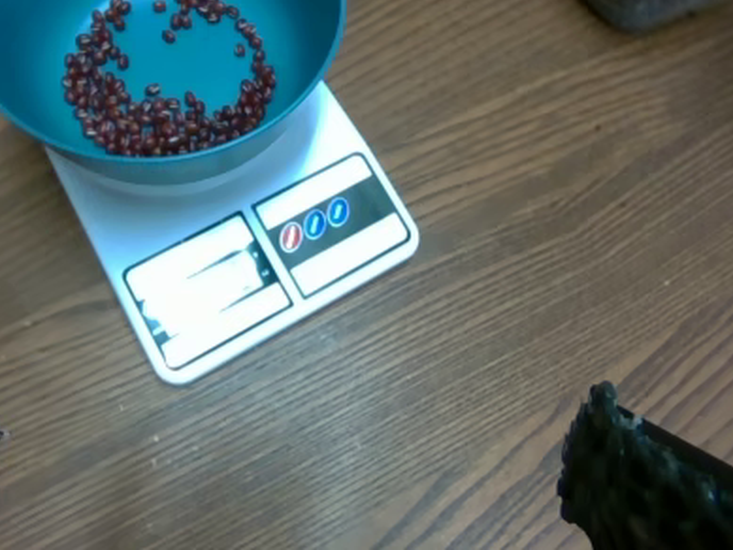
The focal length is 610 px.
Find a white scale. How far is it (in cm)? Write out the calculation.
Pixel: (234, 249)
Endpoints: (105, 274), (366, 143)
Size in the image = sqrt((366 - 105)**2 + (274 - 143)**2) = 292 px
Actual size ~ 15.3 cm
Distance = focal length * actual size / size in the image = 610 * 15.3 / 292 = 32.0 cm
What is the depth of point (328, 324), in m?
0.32
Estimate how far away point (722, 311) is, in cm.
33.5
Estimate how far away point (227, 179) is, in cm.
31.9
